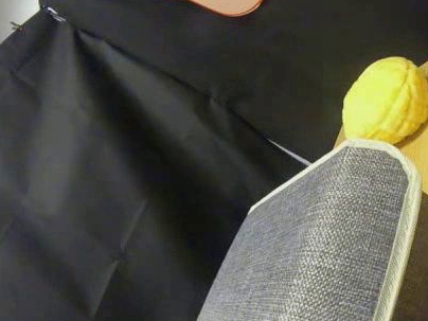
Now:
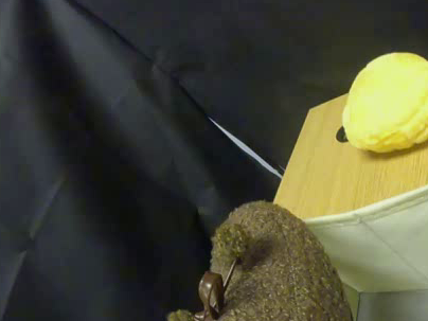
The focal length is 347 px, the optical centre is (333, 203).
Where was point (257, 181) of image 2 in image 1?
hidden
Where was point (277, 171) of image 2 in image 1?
hidden
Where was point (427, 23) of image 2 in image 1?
[427, 21]
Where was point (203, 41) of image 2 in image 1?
[246, 73]
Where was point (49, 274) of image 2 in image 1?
[135, 278]
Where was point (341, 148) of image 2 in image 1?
hidden
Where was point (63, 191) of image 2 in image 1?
[145, 210]
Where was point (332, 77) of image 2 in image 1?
hidden
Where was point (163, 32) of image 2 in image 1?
[211, 70]
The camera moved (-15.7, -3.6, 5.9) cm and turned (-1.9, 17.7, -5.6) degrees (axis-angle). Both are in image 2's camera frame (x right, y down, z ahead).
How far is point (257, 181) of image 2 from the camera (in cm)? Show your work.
Match in image 1: hidden, so can't triangulate
Depth by eye ≈ 109.0 cm
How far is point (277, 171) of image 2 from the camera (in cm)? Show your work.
Match in image 1: hidden, so can't triangulate
Depth by eye ≈ 115.9 cm
